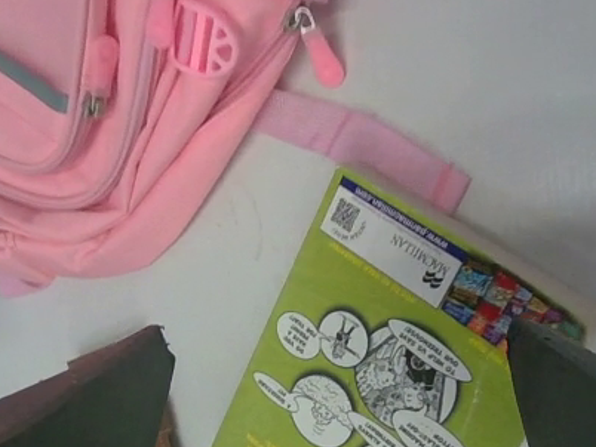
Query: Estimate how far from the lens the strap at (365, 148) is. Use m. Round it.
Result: Approx. 0.28 m
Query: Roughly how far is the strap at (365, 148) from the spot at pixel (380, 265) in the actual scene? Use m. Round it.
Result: Approx. 0.06 m
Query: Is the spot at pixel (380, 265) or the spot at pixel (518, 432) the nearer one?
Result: The spot at pixel (518, 432)
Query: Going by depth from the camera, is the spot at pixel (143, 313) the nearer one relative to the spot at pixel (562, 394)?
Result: Nope
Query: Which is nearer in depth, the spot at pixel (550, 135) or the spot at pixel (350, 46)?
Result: The spot at pixel (550, 135)
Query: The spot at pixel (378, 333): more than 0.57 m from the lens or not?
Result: Nope
